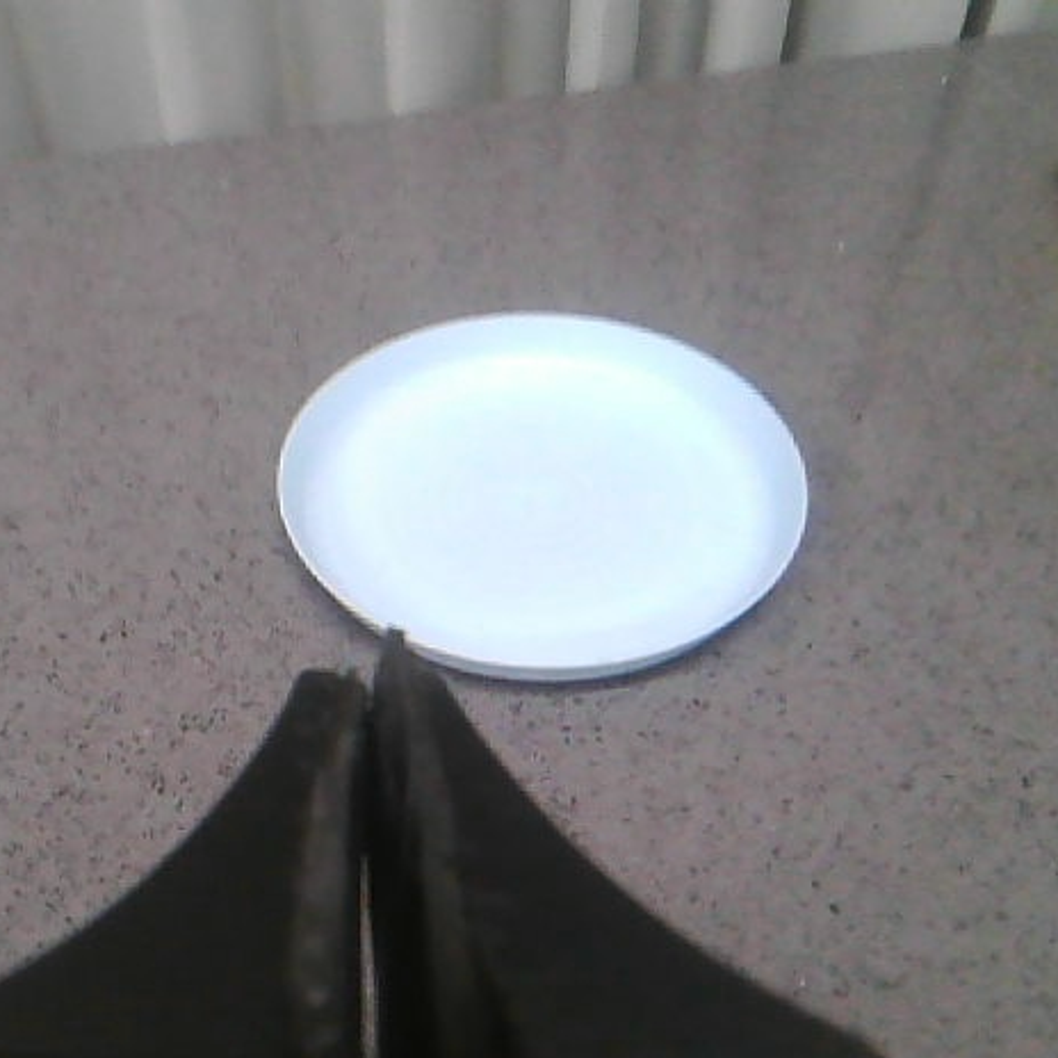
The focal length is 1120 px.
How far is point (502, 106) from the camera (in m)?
0.650
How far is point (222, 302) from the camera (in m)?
0.523
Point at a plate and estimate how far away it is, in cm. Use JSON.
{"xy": [548, 495], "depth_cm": 41.5}
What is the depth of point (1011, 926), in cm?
28.9
